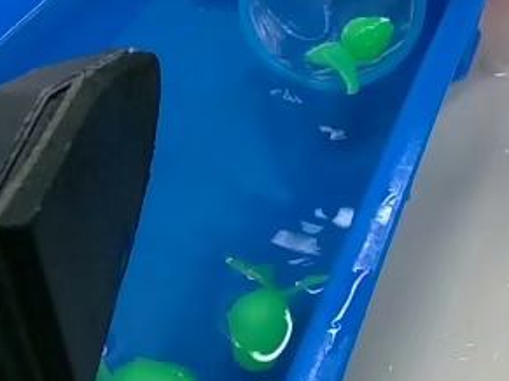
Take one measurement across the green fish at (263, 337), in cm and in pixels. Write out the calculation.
True size ≈ 2.6 cm
Edge pixels: (258, 368), (274, 284)
Size in the image = √((274 − 258)² + (368 − 284)²) = 86 px
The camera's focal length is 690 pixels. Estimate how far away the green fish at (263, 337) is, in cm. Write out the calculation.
Distance = focal length × true size ÷ size in the image = 690 × 2.6 ÷ 86 = 20.9 cm
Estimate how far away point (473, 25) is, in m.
0.223
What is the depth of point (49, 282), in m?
0.060
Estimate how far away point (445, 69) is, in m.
0.204
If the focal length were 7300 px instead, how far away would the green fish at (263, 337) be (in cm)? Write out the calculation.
Distance = focal length × true size ÷ size in the image = 7300 × 2.6 ÷ 86 = 220.7 cm
